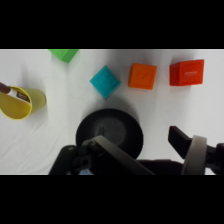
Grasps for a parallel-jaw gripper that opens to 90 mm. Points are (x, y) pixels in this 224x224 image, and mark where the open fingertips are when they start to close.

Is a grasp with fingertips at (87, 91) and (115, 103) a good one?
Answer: No

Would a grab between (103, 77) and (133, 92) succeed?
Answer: No

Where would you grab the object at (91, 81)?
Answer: [[95, 92], [117, 72]]

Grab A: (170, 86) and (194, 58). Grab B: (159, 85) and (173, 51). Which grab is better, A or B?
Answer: A

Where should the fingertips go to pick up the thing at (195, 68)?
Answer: [[175, 89], [190, 57]]

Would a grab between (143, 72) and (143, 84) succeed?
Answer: No

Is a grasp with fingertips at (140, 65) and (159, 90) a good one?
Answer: No

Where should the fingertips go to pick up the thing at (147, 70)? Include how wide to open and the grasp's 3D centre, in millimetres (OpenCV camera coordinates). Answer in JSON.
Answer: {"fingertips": [[124, 79], [156, 76]], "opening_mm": 83, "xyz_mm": [73, -92, 314]}

